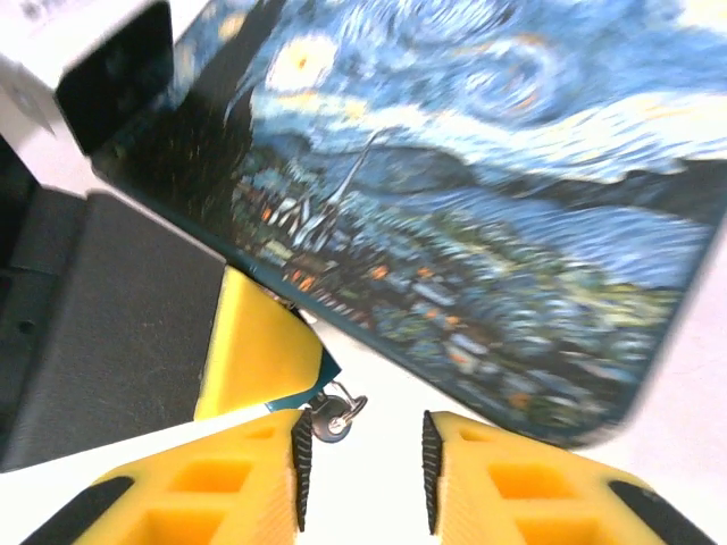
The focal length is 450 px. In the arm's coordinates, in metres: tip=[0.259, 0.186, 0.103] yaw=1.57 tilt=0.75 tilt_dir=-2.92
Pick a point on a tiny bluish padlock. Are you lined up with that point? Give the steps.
Tiny bluish padlock: at (322, 377)
Where the gripper would land, going straight down: (412, 413)
Gap right in the picture ≈ -0.020 m
Gap up in the picture ≈ 0.012 m
Picture right, in the arm's axes = (cos(yaw), sin(yaw)) = (cos(1.57), sin(1.57)) = (0.001, 1.000)
Picture up, in the arm's axes = (-sin(yaw), cos(yaw)) = (-1.000, 0.001)
Move = gap right * picture right + gap up * picture up = -0.020 * (0.001, 1.000) + 0.012 * (-1.000, 0.001) = (-0.012, -0.020) m
Target = tip + move = (0.259, 0.186) + (-0.012, -0.020) = (0.247, 0.166) m
Length of the move = sqrt((-0.012)^2 + (-0.020)^2) = 0.023 m
Lined up (within 0.02 m)? 0.023 >= 0.02, so no
